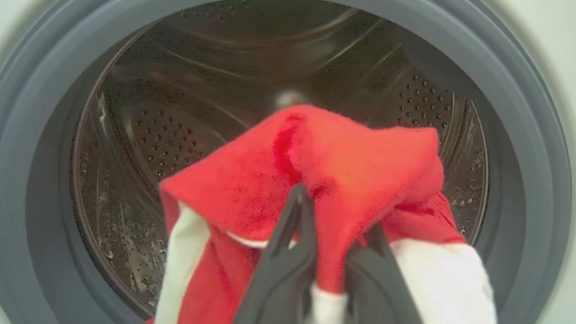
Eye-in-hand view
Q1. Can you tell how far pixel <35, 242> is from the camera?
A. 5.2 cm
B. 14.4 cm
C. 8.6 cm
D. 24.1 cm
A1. D

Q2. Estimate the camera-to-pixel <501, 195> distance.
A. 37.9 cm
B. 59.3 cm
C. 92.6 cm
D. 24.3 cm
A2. D

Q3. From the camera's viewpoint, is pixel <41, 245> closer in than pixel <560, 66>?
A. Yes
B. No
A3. B

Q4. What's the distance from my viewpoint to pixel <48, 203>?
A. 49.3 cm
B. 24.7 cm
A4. B

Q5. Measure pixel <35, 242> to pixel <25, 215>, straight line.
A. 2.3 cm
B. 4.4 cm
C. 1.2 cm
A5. A

